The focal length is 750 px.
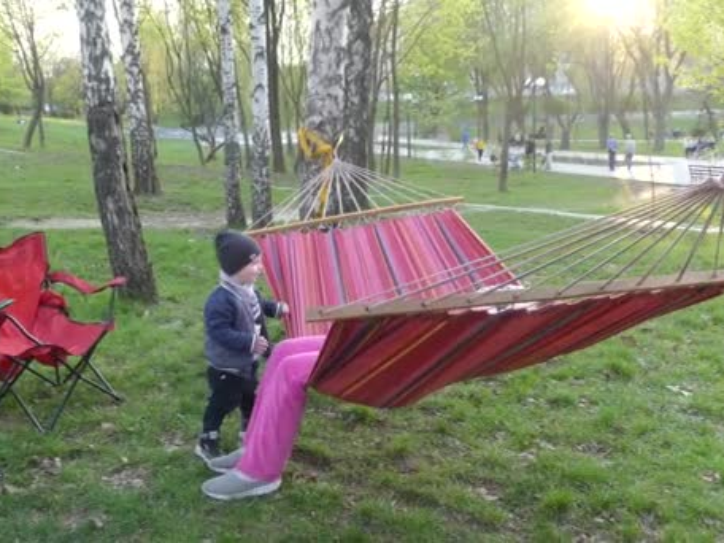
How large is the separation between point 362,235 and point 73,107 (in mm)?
49078

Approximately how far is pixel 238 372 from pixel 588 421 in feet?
5.96

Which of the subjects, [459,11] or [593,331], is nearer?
[593,331]

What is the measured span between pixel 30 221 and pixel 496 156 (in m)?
19.4

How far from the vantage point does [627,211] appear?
2368 millimetres

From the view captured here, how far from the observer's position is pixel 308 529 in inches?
105

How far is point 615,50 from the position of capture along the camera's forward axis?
33801 mm

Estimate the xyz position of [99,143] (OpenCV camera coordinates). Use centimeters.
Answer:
(-179, -87, 505)

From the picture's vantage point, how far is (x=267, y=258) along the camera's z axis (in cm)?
351

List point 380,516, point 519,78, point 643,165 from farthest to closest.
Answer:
point 643,165 → point 519,78 → point 380,516

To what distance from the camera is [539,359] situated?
2.80 m

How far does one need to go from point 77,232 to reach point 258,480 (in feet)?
19.5

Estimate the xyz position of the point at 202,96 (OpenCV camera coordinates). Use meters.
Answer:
(-5.52, -6.07, 25.73)

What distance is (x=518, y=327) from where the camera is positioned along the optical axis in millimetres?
2267

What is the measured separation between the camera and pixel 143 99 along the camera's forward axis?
1149 cm

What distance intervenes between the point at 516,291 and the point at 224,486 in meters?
1.41

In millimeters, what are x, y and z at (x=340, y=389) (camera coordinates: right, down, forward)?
(-75, 414, 2616)

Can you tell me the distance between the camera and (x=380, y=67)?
61.4ft

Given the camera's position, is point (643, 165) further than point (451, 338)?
Yes

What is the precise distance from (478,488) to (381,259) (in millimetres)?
1151

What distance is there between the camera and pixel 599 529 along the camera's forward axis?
9.21 ft

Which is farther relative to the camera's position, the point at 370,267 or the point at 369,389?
the point at 370,267

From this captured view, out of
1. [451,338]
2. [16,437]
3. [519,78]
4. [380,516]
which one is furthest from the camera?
[519,78]
